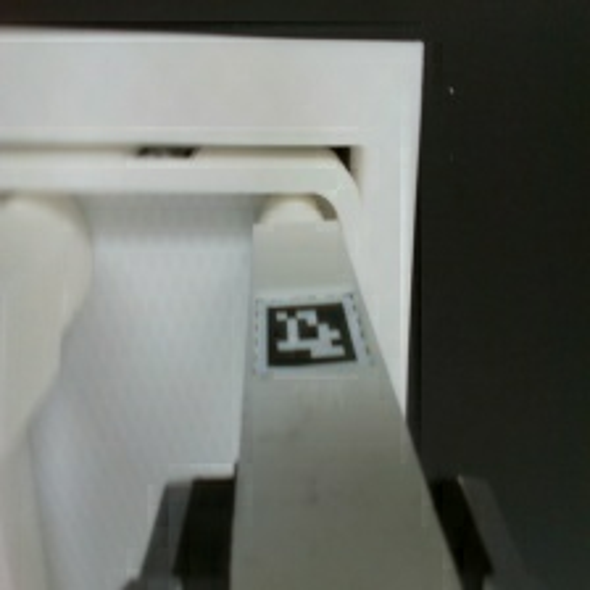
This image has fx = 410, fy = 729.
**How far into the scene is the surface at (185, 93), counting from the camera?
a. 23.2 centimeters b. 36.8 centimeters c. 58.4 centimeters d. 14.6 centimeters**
d

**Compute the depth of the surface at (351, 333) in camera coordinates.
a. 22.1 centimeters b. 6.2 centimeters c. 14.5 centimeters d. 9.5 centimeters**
d

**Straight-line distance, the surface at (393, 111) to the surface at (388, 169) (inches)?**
0.5 inches

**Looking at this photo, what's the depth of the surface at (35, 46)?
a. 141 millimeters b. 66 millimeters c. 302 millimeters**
a

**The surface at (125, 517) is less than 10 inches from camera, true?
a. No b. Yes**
b

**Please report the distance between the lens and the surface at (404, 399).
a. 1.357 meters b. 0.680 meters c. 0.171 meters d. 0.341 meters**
c

